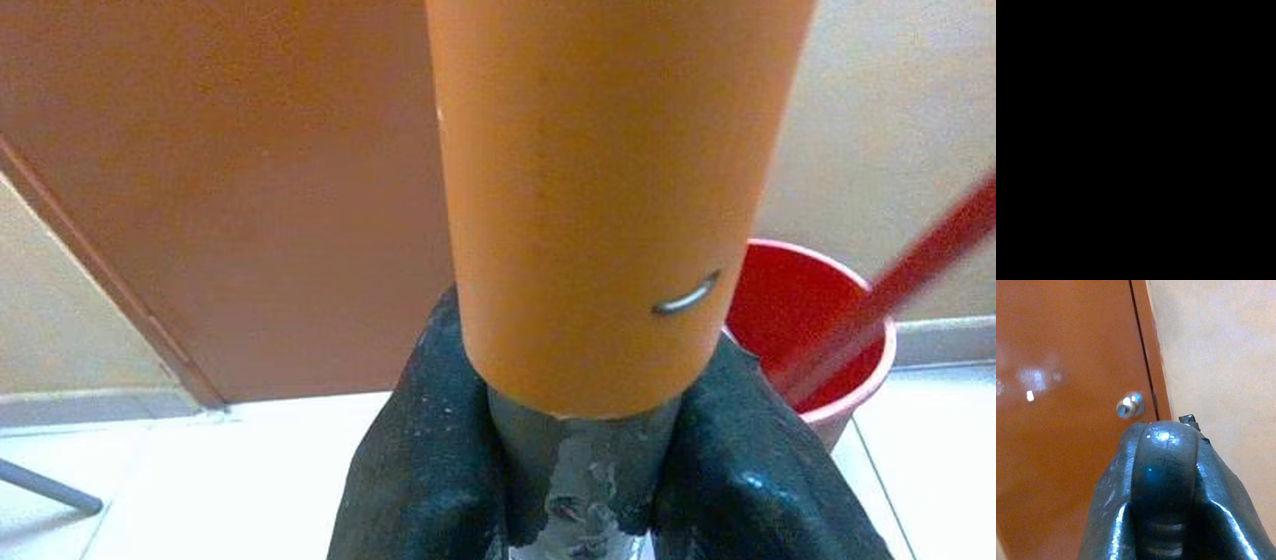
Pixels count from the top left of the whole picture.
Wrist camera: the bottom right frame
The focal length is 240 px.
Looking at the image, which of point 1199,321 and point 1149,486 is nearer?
point 1149,486

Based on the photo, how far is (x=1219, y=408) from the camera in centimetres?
48.3

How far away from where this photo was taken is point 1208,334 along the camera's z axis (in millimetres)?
464

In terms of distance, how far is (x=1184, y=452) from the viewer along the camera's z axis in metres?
0.06

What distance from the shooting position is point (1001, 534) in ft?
3.15

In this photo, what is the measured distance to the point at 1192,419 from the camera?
0.321 ft

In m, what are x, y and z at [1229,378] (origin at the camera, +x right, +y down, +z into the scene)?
(0.188, -0.084, 0.466)

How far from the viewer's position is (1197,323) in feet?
1.53

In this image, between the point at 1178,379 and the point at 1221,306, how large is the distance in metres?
0.16

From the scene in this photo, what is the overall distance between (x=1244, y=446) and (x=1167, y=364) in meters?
0.24

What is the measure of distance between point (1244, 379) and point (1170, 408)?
16.6 centimetres

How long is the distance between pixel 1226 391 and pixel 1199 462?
1.463ft

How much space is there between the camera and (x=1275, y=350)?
1.401 ft

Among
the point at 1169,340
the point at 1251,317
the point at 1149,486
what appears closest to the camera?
the point at 1149,486

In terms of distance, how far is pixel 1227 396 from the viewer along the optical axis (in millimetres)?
471

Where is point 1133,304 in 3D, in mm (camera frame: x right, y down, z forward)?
(-6, -244, 496)

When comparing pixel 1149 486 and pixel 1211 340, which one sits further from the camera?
pixel 1211 340

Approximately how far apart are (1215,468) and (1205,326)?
0.46 m

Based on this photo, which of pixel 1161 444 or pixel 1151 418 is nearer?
pixel 1161 444

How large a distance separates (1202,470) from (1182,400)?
1.533 ft

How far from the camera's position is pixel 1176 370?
1.684ft

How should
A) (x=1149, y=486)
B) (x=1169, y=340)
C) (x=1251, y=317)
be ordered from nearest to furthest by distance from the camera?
(x=1149, y=486)
(x=1251, y=317)
(x=1169, y=340)

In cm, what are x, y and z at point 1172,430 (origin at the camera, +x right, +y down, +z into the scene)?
(1.0, 0.3, 6.3)
